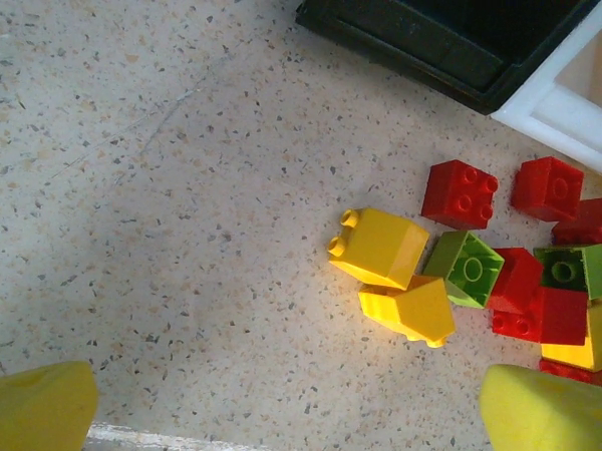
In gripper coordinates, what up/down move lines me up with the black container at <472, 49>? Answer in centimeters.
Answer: The TCP, moving up or down in the tool frame to center on the black container at <472, 49>, needs to go 7 cm up.
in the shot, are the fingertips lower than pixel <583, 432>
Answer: No.
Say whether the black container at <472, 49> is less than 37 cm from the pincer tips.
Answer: Yes
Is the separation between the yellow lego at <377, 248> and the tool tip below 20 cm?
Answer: Yes
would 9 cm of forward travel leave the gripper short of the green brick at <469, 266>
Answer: Yes
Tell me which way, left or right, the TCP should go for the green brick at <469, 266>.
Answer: From what I can see, right.
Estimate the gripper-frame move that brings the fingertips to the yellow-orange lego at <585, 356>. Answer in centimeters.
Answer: Move the gripper 18 cm to the right, 10 cm down and 11 cm forward.
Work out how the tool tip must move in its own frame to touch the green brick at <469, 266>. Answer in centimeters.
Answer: Measured from the fingertips in the end effector's frame, the green brick at <469, 266> lies 10 cm to the right, 4 cm down and 12 cm forward.
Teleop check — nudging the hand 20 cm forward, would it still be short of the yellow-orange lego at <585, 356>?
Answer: No
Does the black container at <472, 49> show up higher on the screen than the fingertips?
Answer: Yes.
